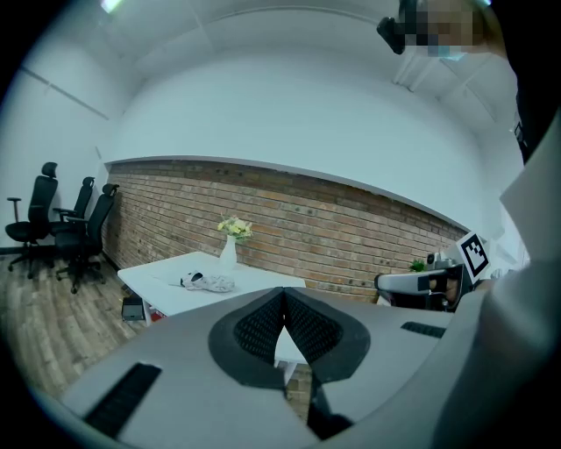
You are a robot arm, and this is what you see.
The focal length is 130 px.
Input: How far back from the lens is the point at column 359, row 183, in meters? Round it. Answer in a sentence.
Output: The distance between the lens and the point at column 359, row 183 is 0.71 meters.
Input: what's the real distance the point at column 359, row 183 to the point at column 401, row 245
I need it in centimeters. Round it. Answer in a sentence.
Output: The segment joining the point at column 359, row 183 and the point at column 401, row 245 has a length of 60 centimeters.
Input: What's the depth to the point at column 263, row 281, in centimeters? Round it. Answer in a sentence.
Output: The point at column 263, row 281 has a depth from the camera of 69 centimeters.
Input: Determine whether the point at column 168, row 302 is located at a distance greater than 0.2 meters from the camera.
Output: yes
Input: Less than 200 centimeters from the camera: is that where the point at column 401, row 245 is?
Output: yes
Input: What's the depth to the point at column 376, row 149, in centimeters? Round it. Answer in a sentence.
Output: Relative to the camera, the point at column 376, row 149 sits at a depth of 68 centimeters.
